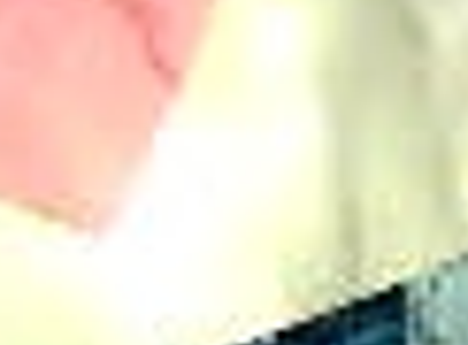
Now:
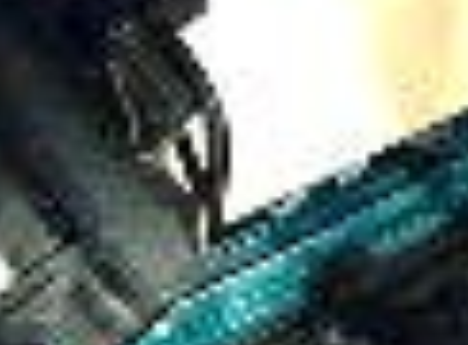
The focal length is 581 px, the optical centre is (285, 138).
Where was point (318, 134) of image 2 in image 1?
[237, 313]
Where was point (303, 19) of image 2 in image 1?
[234, 232]
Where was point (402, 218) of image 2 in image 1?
out of view
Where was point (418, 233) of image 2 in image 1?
out of view
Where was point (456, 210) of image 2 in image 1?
out of view
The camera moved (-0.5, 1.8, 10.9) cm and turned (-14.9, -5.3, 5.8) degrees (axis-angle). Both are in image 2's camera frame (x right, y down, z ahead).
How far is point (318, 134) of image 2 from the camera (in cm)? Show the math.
In image 1: (237, 313)
Lens distortion: too large to triangulate
Depth by eye: about 26.9 cm
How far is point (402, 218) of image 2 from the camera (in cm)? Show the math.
In image 1: out of view, so can't triangulate
Depth by eye: about 38.4 cm
